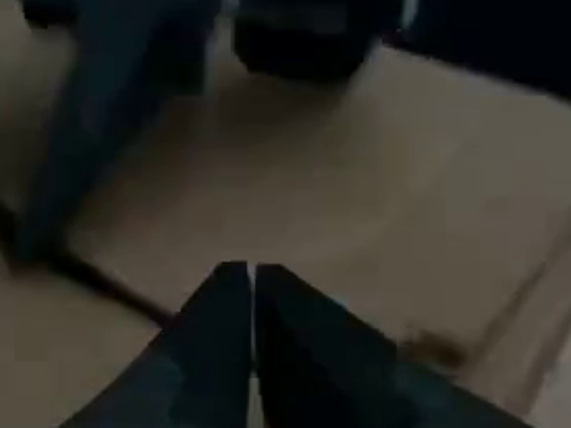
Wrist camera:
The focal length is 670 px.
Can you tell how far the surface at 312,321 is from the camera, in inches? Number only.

3.3

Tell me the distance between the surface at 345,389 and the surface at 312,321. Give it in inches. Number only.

0.7

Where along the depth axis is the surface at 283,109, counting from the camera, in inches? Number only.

7.6

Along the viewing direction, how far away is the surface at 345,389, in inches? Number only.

2.7

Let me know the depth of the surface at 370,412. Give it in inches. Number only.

2.5

